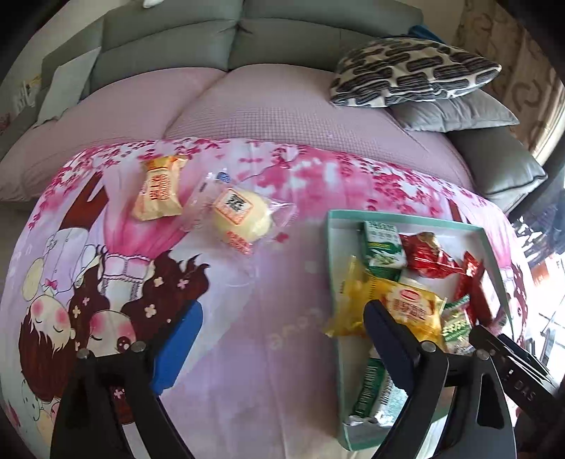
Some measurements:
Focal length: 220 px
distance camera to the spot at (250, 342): 172 mm.
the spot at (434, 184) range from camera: 307 mm.
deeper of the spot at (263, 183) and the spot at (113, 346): The spot at (263, 183).
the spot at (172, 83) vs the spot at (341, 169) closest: The spot at (341, 169).
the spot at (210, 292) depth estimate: 190 mm.
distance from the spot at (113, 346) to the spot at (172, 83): 697 mm.
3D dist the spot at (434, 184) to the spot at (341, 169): 190 mm.
